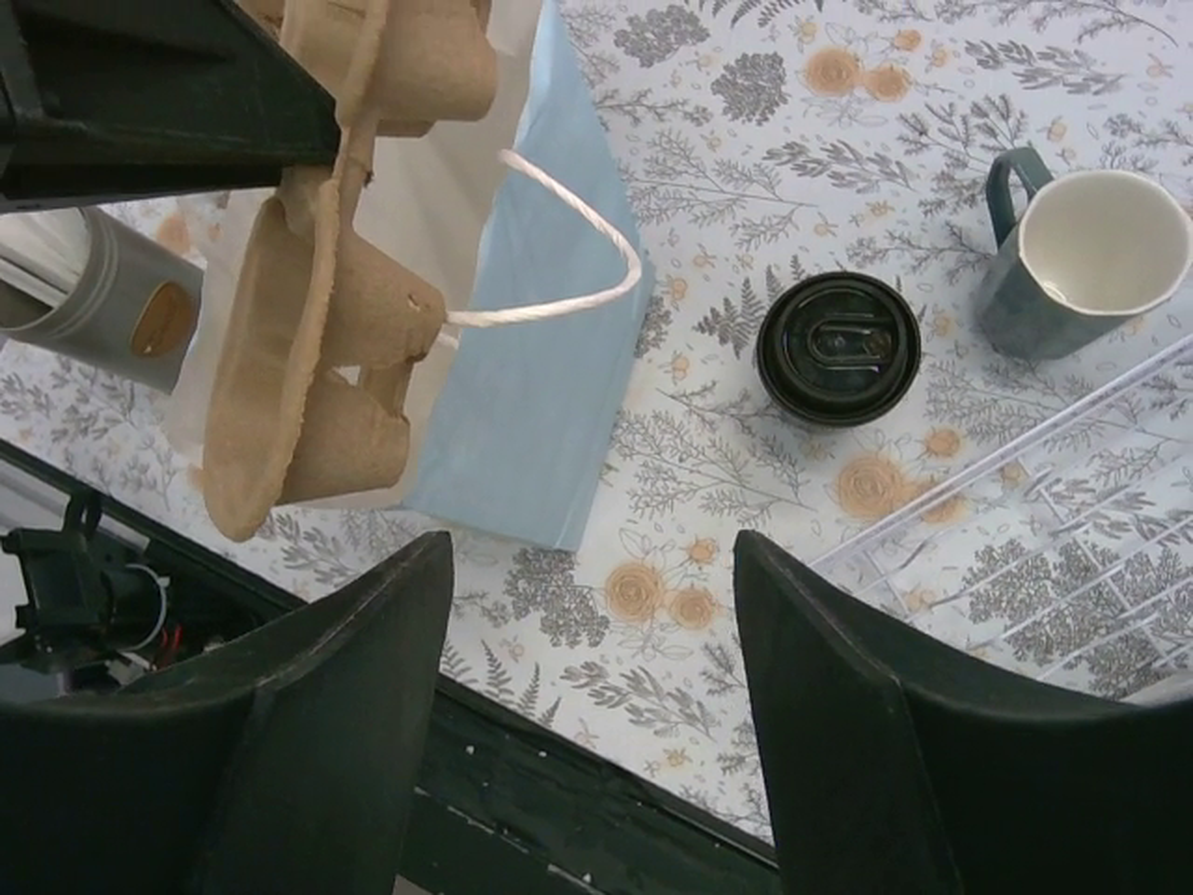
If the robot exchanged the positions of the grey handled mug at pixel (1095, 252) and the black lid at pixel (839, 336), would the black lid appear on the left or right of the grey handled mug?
right
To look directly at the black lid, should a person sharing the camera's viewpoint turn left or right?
right
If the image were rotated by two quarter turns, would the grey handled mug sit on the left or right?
left
